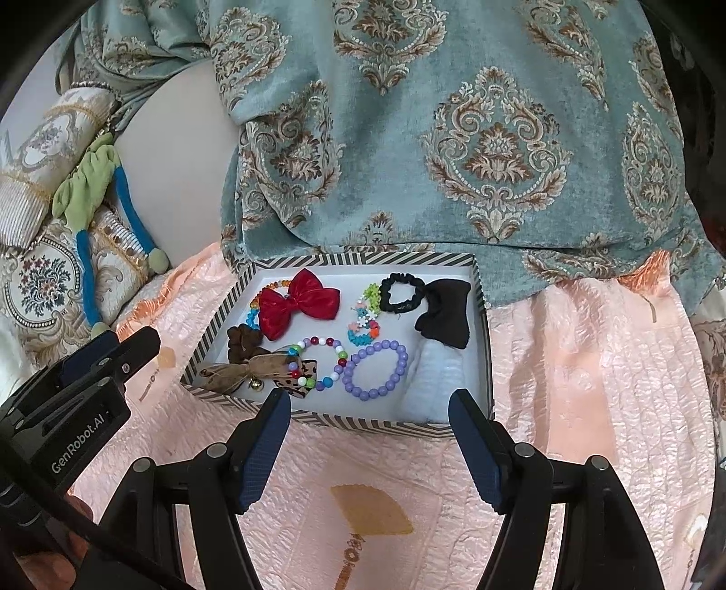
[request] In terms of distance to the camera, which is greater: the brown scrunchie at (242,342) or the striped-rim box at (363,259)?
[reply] the striped-rim box
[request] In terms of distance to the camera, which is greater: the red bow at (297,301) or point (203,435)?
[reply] the red bow at (297,301)
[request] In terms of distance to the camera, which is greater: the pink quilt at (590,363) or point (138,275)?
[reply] point (138,275)
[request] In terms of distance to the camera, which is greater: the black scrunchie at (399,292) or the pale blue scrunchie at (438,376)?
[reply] the black scrunchie
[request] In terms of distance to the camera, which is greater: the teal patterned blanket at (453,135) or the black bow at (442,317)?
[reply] the teal patterned blanket
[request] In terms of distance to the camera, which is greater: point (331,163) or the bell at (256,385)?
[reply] point (331,163)
